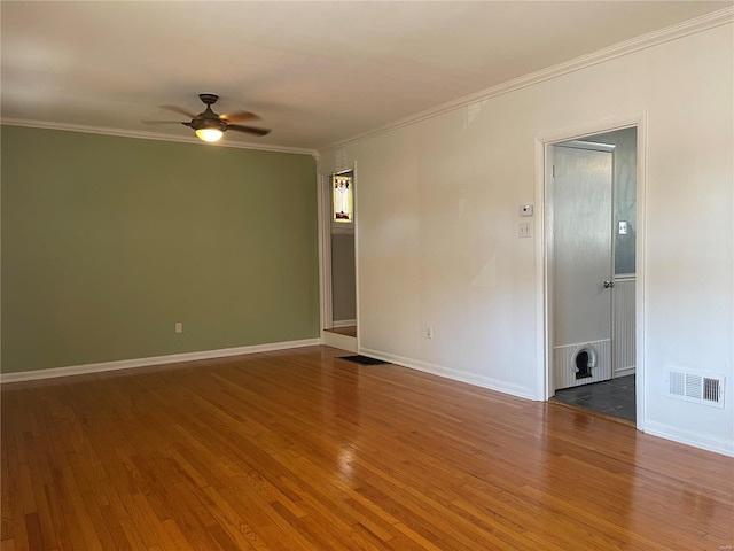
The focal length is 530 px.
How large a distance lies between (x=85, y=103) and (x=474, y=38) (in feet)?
11.4

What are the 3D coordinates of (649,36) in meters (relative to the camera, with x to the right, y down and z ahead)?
(1.77, -1.50, 3.35)

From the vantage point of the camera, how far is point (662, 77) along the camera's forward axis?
3369 millimetres

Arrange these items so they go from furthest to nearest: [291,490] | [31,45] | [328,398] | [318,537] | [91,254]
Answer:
[91,254], [328,398], [31,45], [291,490], [318,537]

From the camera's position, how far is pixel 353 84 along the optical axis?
428 centimetres

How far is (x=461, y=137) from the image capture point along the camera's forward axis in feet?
16.0

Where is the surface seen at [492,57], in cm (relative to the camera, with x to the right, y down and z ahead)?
(88, -153, 375)

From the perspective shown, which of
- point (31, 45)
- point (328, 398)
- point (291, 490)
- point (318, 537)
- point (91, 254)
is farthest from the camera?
point (91, 254)

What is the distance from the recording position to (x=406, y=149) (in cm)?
554

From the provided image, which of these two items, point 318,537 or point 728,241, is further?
point 728,241

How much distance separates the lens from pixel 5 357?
5.30 meters

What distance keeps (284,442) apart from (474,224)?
2527 mm

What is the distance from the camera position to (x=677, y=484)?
2.74 meters

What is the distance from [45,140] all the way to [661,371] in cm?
589

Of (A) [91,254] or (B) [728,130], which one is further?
(A) [91,254]

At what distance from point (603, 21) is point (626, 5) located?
21cm

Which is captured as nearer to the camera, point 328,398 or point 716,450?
point 716,450

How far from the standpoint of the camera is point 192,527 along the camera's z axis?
2398mm

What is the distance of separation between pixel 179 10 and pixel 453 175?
111 inches

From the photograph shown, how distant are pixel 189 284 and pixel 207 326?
1.81ft

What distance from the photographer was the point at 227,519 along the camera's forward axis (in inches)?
97.0

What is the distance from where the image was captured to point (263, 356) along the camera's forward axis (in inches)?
255

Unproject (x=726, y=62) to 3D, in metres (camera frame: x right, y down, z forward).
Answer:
(2.07, -1.22, 3.07)
